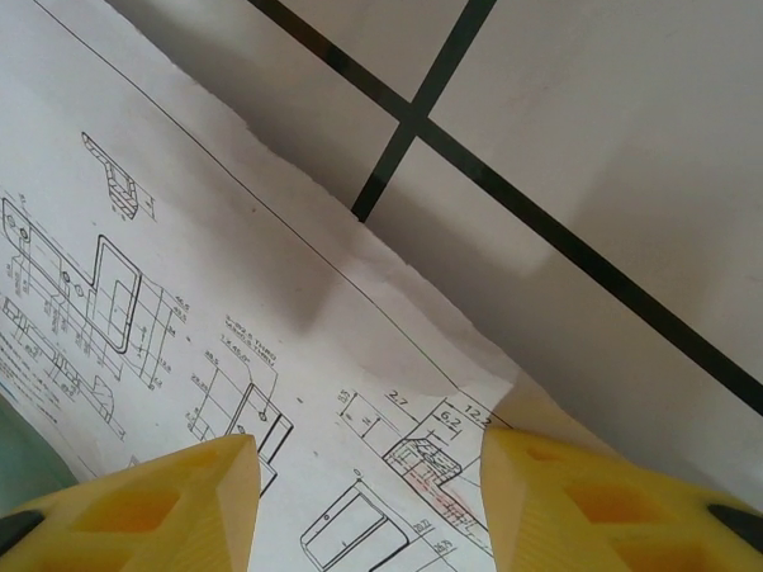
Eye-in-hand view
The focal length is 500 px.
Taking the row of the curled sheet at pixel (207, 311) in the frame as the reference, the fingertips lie below it.
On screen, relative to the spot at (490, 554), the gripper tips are higher.
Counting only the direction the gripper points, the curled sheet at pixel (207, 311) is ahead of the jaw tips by 0.05 m.
